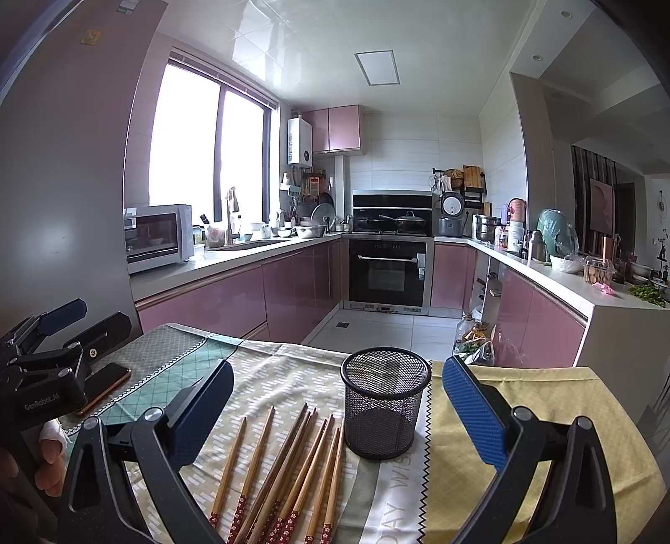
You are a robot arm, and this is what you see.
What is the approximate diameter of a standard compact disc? 12 centimetres
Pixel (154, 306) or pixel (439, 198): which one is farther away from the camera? pixel (439, 198)
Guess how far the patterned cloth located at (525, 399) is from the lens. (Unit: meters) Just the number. 0.3
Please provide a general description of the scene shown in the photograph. The photograph shows a kitchen with glossy cabinets, pale counters, a large window and a built-in oven at the far end. In the foreground, several wooden chopsticks lie beside a mesh container on a cloth-covered table. Dark gripper jaws with blue pads are visible on both sides of the table.
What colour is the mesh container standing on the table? Black
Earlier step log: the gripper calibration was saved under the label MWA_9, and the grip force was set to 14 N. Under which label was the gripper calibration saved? MWA_9
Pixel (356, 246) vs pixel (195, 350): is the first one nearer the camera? No.
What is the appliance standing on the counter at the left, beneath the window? A microwave oven
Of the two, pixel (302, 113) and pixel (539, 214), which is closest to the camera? pixel (539, 214)
